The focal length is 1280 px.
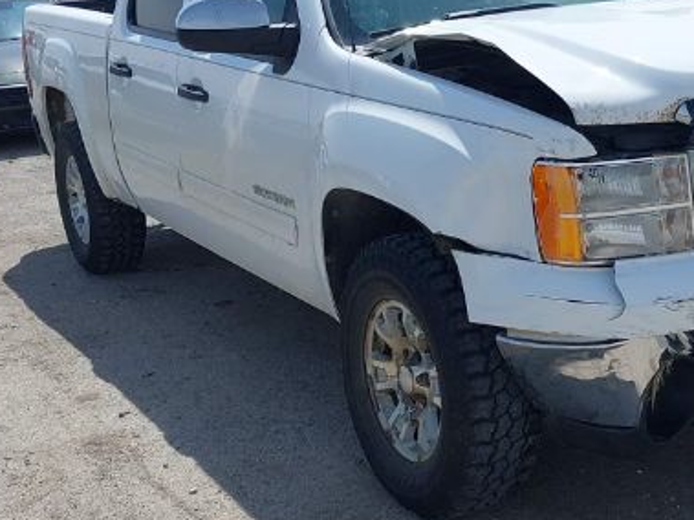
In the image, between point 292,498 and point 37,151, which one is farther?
point 37,151

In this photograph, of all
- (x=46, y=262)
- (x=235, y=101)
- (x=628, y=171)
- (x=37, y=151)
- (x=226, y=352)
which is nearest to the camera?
(x=628, y=171)

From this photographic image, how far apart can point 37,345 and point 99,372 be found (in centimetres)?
64

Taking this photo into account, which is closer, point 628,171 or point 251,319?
point 628,171

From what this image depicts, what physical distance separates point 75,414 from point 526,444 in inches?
93.4

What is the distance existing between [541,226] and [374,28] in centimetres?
134

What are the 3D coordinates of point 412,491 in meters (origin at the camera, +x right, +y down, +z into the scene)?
(0.21, 0.73, 4.04)

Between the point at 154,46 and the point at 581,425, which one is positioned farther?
the point at 154,46

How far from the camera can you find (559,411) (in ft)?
11.4

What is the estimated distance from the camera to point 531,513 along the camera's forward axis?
4093 millimetres

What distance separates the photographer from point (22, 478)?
16.0 feet

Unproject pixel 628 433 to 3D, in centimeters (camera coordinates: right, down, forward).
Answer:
(75, 46, 338)

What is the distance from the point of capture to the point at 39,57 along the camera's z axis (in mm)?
7482

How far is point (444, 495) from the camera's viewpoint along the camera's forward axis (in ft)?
12.7

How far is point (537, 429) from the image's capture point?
3.77m

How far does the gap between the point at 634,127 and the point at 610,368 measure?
2.09 feet

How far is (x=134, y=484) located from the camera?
4705 mm

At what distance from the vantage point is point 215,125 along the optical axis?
5.15m

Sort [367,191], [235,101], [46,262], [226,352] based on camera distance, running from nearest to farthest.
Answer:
1. [367,191]
2. [235,101]
3. [226,352]
4. [46,262]

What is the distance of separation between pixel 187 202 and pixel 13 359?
52.4 inches

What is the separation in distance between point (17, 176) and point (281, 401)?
6884 millimetres

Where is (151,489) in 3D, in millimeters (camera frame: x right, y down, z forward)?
(-688, 815, 4638)

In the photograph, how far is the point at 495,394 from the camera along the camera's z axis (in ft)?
12.0
